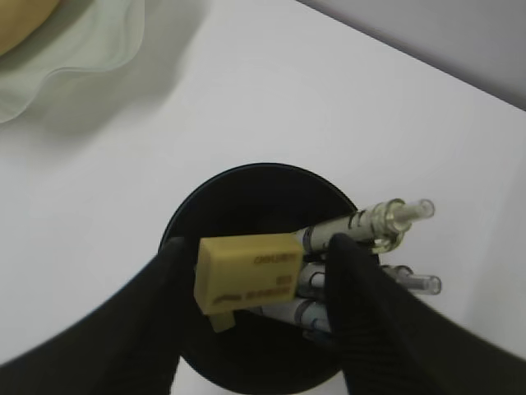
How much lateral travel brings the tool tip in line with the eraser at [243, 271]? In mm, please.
Left 6 millimeters
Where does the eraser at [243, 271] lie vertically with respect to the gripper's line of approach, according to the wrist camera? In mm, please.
Down 9 millimeters
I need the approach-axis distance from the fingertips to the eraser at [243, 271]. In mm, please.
Roughly 10 millimeters
